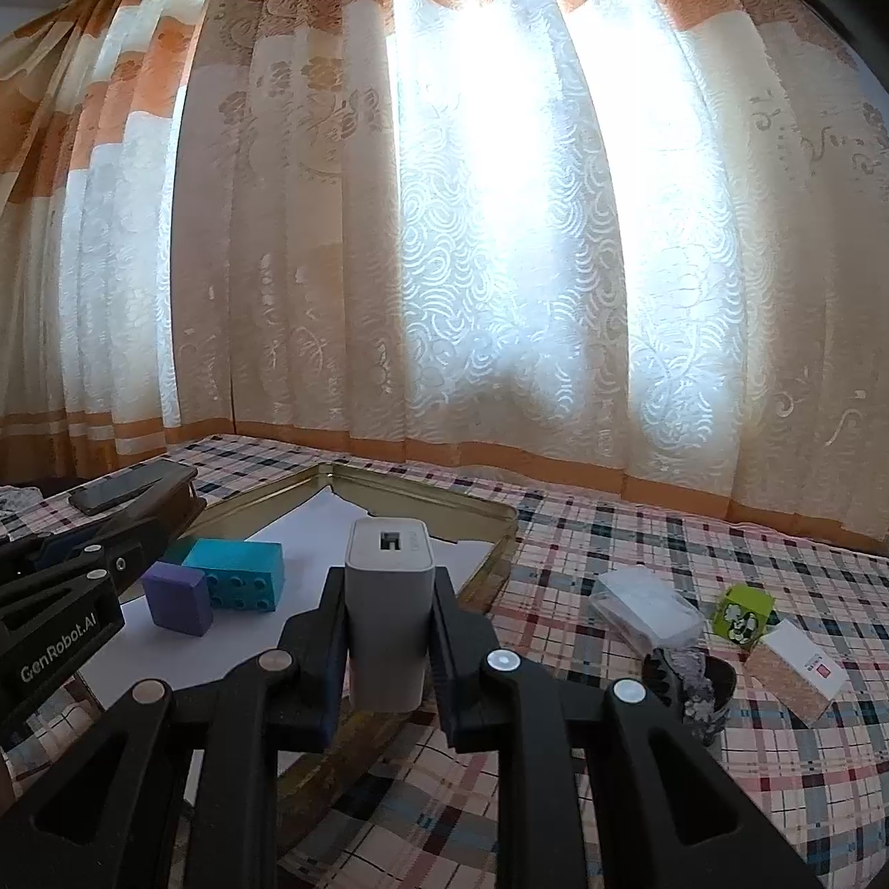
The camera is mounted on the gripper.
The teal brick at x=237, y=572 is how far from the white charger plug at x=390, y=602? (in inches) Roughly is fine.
7
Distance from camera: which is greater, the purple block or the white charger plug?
purple block
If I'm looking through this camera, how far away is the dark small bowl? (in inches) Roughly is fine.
6
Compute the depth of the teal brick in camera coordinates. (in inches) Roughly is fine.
10
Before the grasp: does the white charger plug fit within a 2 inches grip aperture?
yes
